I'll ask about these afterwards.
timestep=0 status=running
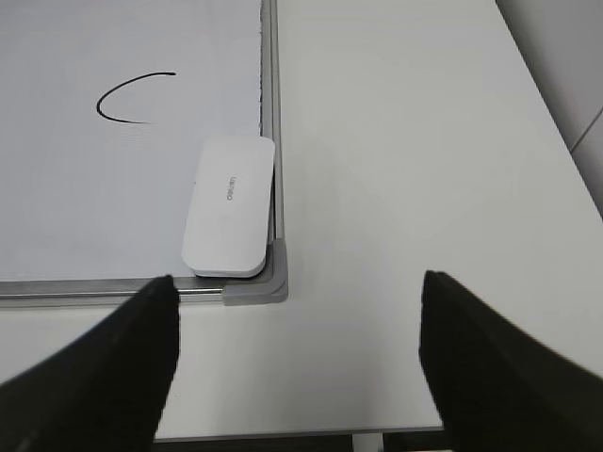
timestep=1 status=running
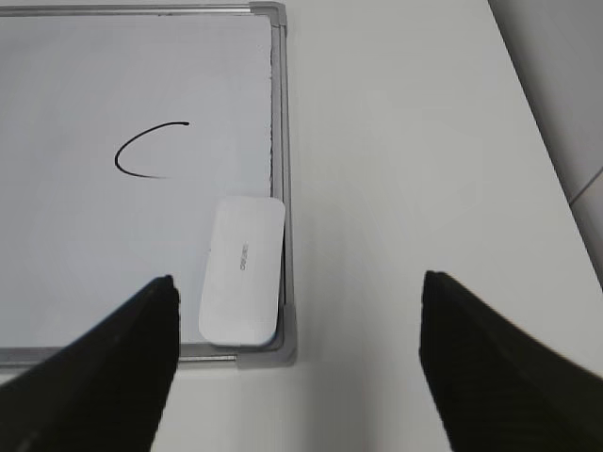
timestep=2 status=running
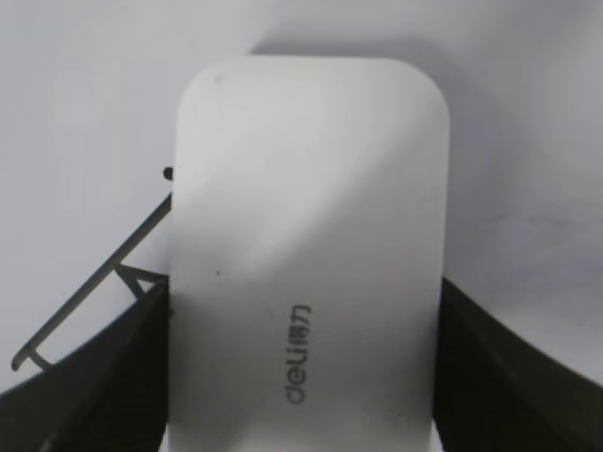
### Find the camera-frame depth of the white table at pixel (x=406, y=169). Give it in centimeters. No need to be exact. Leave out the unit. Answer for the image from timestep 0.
41

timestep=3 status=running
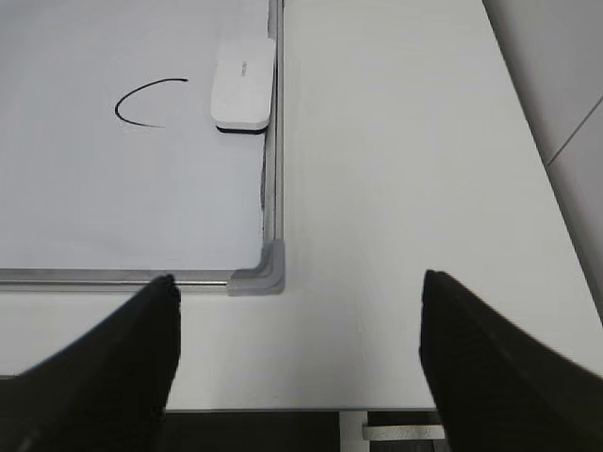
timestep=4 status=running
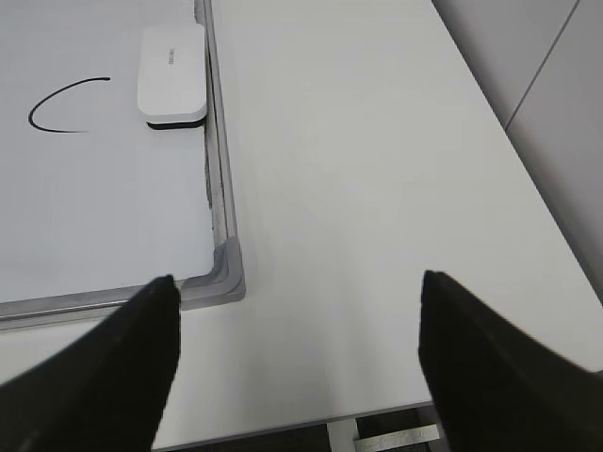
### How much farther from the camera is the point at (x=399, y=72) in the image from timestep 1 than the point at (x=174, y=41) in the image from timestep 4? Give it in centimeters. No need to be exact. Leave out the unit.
8

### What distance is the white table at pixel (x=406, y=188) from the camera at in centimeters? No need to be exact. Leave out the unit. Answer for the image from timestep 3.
45

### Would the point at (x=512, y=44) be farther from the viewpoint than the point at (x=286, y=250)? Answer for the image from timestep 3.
yes

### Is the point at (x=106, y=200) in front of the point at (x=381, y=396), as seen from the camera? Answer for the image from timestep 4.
no

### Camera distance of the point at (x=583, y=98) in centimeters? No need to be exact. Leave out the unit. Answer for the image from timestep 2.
13

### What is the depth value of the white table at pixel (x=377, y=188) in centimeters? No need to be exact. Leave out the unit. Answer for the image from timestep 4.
40

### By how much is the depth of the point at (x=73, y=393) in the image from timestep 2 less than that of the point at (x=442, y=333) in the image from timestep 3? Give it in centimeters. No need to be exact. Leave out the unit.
4

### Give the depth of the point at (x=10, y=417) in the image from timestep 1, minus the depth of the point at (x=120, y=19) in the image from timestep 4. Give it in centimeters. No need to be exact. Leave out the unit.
-45

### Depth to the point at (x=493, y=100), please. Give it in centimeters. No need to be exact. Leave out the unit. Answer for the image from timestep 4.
49

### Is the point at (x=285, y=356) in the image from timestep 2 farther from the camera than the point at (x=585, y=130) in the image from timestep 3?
no

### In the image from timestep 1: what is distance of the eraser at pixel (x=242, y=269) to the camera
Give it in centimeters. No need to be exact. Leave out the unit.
37

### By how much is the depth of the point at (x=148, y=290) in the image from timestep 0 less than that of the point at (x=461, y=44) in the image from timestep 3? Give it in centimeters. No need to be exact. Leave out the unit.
46

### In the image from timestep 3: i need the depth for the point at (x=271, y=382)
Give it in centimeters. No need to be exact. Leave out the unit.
34

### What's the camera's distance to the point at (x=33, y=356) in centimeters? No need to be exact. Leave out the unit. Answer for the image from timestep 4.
30

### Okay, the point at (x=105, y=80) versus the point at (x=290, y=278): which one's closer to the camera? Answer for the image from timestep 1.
point at (x=290, y=278)

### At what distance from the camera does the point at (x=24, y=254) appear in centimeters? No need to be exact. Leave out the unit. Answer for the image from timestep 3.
39

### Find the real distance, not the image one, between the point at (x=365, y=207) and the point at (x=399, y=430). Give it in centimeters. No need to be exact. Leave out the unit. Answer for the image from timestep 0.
17

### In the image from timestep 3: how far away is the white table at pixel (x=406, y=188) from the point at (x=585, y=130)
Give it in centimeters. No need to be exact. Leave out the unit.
17

